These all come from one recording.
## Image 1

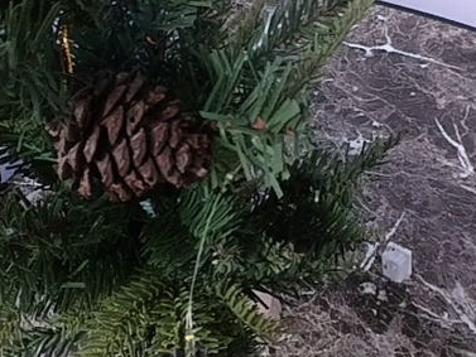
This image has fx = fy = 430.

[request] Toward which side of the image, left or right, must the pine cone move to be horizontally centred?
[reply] right
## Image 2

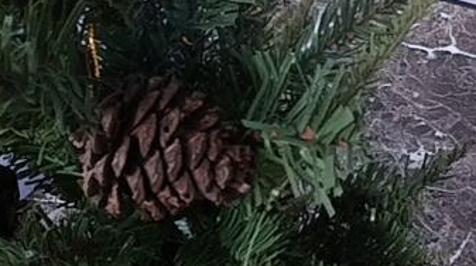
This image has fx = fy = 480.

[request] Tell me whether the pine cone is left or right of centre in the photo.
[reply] left
